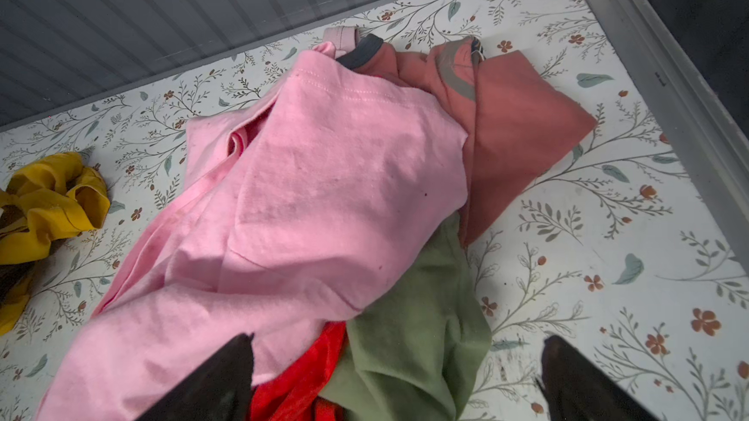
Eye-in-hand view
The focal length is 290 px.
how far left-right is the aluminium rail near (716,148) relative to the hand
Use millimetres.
Looks like 292 mm to the right.
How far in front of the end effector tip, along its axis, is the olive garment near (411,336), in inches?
Something like 2.3 in.
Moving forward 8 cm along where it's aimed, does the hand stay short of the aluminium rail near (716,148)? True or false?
True.
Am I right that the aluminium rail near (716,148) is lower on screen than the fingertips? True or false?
False.
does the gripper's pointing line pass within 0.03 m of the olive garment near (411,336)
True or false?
False.
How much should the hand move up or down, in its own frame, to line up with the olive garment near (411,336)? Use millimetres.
You'd move 70 mm down.
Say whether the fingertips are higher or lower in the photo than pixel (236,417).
In the photo, the fingertips appear higher than pixel (236,417).
